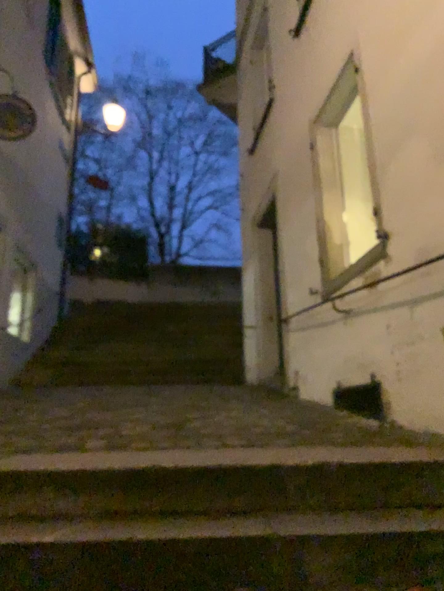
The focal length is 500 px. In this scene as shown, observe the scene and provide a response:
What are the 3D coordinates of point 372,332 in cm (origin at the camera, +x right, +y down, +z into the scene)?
(94, 27, 310)

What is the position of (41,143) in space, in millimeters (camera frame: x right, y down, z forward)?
(-1240, -1011, 3463)

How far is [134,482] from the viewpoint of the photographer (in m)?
1.72

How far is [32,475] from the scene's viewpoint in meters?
1.71

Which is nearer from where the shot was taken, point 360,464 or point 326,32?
point 360,464

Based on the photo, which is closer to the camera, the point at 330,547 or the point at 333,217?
the point at 330,547

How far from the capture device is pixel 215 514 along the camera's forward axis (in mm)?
1675

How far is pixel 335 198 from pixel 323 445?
2732mm

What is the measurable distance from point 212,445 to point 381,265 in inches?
63.0

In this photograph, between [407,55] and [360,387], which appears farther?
[360,387]

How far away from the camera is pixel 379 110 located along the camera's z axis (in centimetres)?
312

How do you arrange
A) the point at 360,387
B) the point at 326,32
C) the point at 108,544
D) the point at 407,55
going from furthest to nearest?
1. the point at 326,32
2. the point at 360,387
3. the point at 407,55
4. the point at 108,544

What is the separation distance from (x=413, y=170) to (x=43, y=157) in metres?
2.42

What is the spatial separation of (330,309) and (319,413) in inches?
34.2

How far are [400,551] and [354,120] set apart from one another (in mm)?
3519

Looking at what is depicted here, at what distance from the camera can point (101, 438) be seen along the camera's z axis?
230 centimetres

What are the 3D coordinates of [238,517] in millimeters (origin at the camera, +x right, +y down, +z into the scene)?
(56, 751, 1647)

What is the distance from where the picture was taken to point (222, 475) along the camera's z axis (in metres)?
1.75

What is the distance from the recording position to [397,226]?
2.85 m

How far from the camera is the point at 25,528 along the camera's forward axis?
159cm

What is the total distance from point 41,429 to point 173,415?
0.86 m

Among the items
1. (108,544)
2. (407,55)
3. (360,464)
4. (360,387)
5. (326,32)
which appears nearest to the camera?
(108,544)

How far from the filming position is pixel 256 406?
12.2 feet
